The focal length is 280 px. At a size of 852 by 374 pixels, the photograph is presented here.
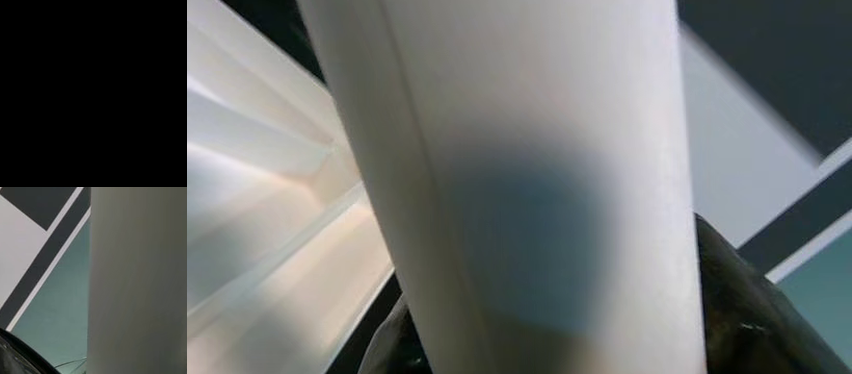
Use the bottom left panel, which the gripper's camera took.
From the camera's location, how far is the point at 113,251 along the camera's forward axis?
72 millimetres

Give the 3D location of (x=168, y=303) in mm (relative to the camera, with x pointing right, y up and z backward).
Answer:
(19, -6, -76)

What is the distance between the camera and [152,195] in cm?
7.0

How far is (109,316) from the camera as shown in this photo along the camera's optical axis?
0.259 ft

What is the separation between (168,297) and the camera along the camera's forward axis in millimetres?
75

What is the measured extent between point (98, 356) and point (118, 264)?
1.17 inches

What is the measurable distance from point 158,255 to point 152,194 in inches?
0.59

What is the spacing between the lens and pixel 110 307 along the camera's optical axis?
78 millimetres

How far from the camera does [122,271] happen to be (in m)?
0.07

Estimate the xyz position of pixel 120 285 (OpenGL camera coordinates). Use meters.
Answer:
(0.007, -0.001, -0.074)

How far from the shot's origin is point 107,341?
8.3cm

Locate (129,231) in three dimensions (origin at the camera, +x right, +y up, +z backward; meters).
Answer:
(0.009, 0.012, -0.069)

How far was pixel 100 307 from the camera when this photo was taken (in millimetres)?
79

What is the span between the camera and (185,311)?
78 mm
